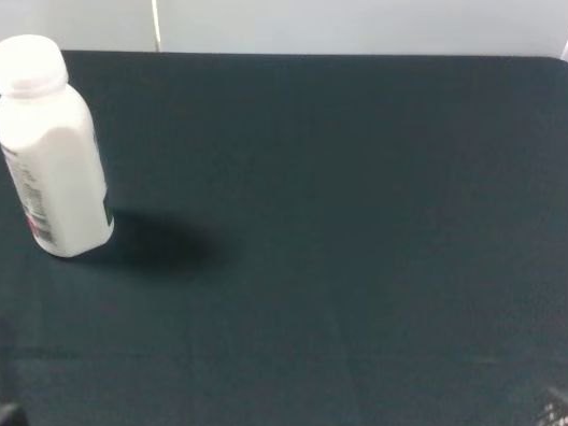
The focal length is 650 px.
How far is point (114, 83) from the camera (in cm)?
62.9
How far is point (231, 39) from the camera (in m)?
0.681
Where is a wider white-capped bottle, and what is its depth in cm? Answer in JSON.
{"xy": [43, 121], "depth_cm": 39.1}
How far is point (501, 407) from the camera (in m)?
0.408
